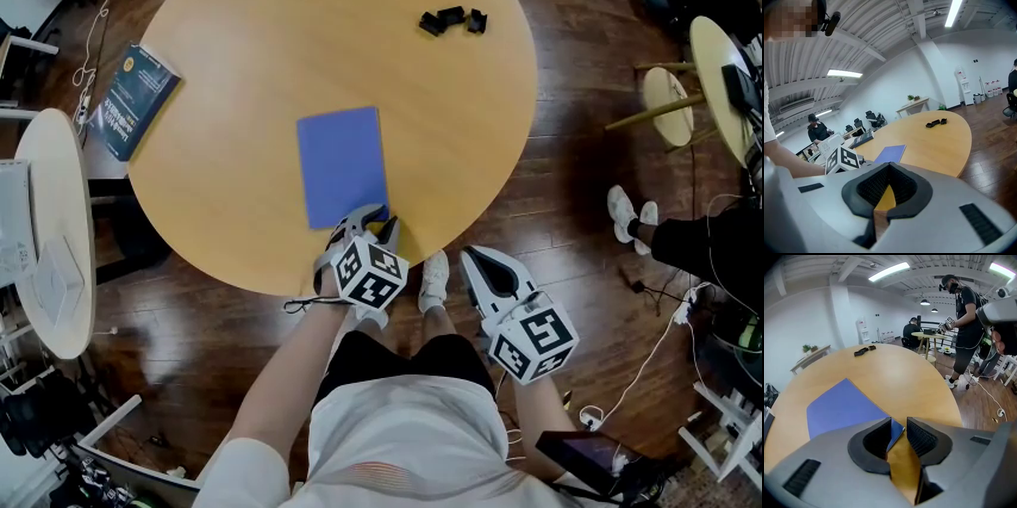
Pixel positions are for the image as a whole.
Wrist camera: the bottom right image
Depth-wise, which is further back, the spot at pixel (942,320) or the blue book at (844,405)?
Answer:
The more distant is the spot at pixel (942,320).
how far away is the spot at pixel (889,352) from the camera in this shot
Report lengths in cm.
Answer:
Estimated at 34 cm.
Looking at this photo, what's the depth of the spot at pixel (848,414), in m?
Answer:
Looks like 0.13 m.
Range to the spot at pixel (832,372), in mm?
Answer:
The depth is 276 mm.
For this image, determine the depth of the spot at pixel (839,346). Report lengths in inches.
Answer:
About 88 in.
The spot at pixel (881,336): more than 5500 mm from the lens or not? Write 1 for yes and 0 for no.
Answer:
0
